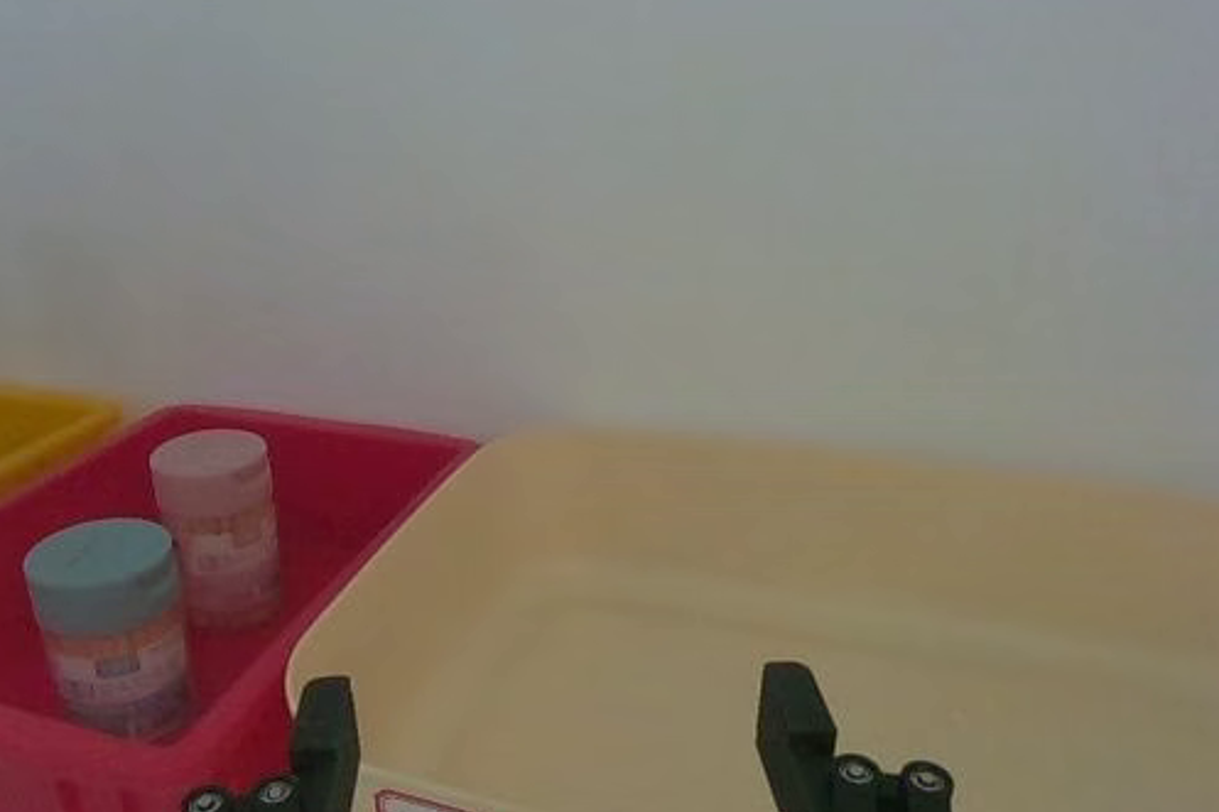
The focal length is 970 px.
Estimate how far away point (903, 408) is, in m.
0.42
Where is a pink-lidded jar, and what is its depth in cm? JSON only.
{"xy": [212, 474], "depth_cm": 39.7}
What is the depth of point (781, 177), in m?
0.39
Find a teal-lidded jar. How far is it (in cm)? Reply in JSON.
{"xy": [104, 580], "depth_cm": 31.9}
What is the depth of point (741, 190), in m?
0.40
